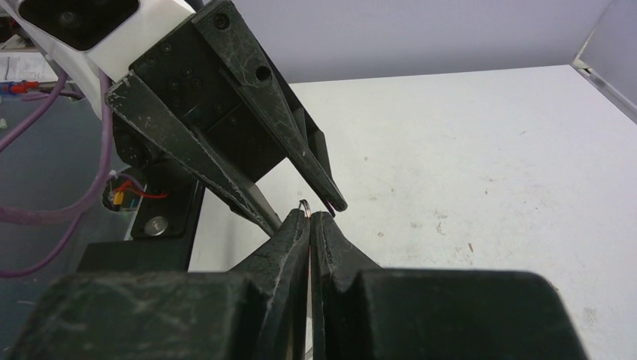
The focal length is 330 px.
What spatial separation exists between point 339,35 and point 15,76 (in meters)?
0.685

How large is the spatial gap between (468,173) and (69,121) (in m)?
0.696

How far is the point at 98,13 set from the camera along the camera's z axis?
0.507 ft

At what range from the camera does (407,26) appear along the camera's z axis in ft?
2.051

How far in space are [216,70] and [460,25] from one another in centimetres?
61.0

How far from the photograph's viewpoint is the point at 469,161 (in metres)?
0.493

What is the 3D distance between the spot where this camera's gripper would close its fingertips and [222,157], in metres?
0.068

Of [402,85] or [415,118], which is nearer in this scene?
[415,118]

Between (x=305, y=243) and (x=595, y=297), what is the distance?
408 millimetres

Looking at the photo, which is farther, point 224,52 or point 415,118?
point 415,118

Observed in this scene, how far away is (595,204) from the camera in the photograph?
0.433 metres

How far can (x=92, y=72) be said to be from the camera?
33.5 cm

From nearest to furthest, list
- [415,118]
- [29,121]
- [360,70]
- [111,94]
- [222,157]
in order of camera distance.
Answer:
[111,94] < [222,157] < [29,121] < [415,118] < [360,70]

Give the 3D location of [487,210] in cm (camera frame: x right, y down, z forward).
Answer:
(22.9, 4.1, 43.4)

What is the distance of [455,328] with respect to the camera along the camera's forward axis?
3.0cm

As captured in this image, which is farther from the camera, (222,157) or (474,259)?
(474,259)

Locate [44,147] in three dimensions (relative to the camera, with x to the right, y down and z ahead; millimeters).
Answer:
(-462, -55, 548)

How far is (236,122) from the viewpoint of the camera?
0.198 meters

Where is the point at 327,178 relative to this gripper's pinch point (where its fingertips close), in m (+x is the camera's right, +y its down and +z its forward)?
(0.008, -0.019, 0.013)

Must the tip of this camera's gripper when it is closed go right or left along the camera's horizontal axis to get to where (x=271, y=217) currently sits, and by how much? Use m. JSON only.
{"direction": "left", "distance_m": 0.019}

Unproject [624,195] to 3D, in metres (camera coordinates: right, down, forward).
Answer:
(0.423, 0.022, 0.441)

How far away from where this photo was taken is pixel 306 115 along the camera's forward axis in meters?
0.215

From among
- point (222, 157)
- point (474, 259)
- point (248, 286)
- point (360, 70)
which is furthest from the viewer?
point (360, 70)

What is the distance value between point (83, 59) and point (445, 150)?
1.583 ft

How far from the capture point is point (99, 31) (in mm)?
159

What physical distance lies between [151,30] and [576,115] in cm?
66.4

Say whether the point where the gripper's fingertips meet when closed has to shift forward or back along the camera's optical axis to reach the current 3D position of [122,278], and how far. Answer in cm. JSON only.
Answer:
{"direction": "back", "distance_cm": 11.6}
